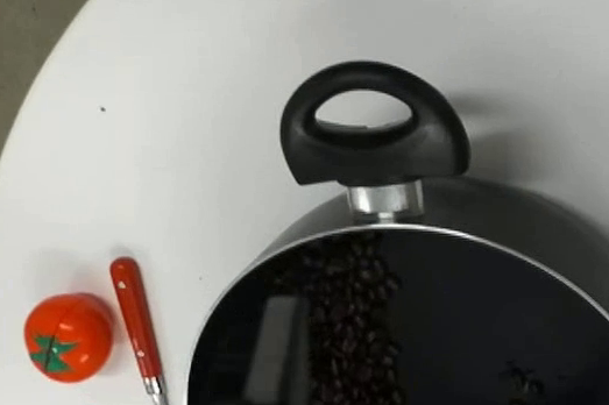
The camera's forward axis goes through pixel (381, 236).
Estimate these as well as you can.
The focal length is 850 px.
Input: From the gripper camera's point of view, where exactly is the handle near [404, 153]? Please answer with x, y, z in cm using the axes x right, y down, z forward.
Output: [1.3, -3.5, 36.7]
